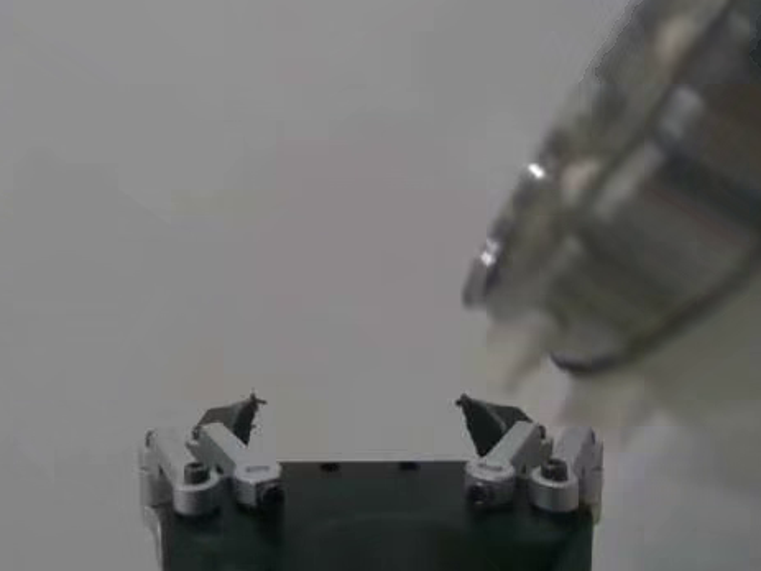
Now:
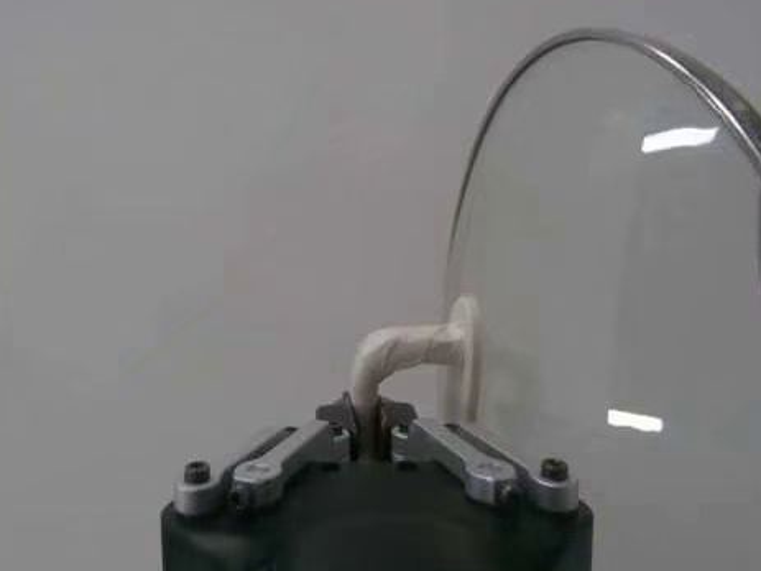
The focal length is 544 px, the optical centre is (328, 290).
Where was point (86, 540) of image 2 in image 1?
out of view
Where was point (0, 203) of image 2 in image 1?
out of view
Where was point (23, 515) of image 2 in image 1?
out of view
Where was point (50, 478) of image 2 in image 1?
out of view
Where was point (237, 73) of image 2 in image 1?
out of view
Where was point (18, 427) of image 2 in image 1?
out of view
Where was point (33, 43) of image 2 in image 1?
out of view
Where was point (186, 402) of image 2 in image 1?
[25, 200]
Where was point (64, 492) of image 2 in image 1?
out of view
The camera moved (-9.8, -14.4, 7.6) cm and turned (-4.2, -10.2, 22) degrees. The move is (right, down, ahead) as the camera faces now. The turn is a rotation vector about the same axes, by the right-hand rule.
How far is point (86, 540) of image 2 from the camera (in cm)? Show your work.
Same point in image 1: out of view, so can't triangulate
Depth ≈ 56.4 cm
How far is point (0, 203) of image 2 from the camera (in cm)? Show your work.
Same point in image 1: out of view, so can't triangulate
Depth ≈ 62.0 cm
